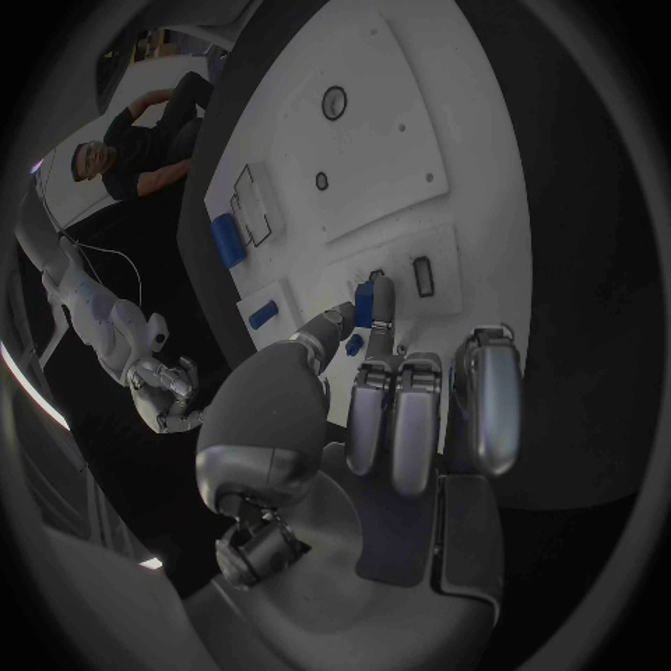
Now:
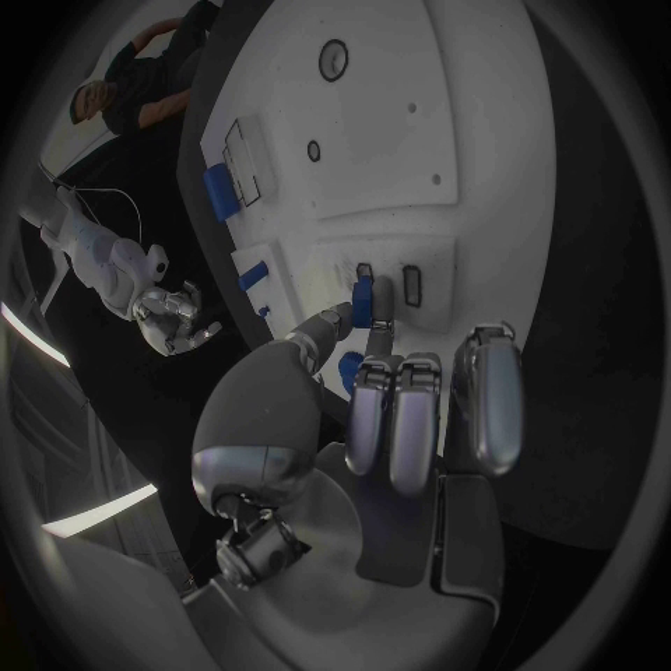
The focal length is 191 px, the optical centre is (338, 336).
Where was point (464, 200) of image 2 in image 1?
[453, 189]
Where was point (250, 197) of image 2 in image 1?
[260, 236]
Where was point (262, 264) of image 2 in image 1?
[271, 304]
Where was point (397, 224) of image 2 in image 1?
[401, 227]
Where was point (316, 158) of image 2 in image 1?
[324, 187]
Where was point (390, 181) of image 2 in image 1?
[392, 189]
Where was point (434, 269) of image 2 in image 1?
[440, 253]
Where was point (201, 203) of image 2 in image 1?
[204, 262]
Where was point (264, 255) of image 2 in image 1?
[273, 293]
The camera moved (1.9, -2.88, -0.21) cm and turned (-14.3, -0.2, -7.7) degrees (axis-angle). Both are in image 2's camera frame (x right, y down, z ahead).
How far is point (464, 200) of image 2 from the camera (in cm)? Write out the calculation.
Match in image 1: (453, 189)
Lens distortion: too large to triangulate
Depth ≈ 7.5 cm
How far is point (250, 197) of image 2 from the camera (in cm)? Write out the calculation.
Match in image 1: (260, 236)
Lens distortion: too large to triangulate
Depth ≈ 15.8 cm
